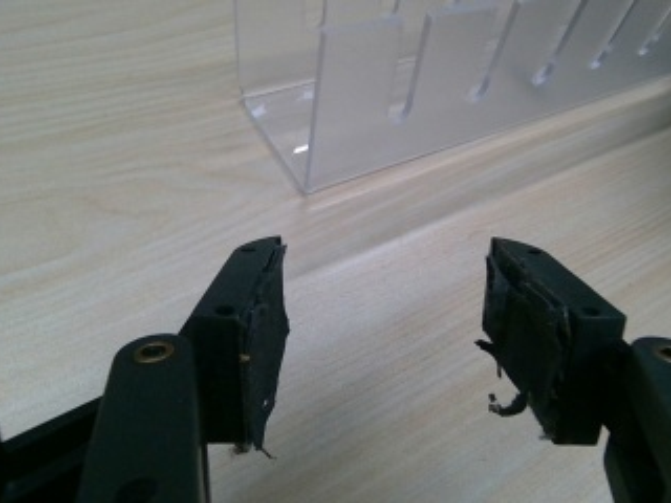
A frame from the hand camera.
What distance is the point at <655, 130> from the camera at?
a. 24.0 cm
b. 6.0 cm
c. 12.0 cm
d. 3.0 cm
a
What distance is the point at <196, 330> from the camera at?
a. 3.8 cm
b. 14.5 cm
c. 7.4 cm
c
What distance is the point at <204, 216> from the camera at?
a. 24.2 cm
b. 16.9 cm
b
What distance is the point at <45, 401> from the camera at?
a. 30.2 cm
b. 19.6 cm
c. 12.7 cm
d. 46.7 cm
c
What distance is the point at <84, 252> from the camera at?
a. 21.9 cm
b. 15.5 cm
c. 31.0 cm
b
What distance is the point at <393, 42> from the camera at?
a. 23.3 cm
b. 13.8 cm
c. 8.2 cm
b
